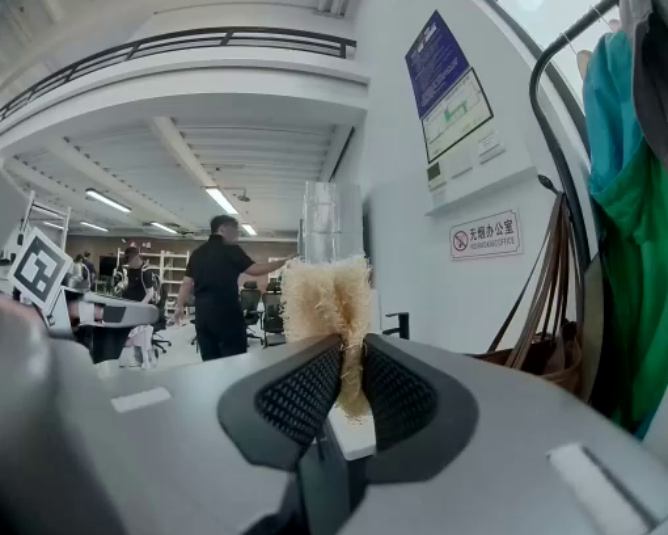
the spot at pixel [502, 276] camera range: 421 mm
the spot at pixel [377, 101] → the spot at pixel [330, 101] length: 373 mm
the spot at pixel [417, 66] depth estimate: 557 mm
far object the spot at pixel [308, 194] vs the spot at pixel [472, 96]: The spot at pixel [308, 194]
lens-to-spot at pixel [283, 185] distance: 3144 mm
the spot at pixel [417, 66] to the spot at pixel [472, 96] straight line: 445 mm
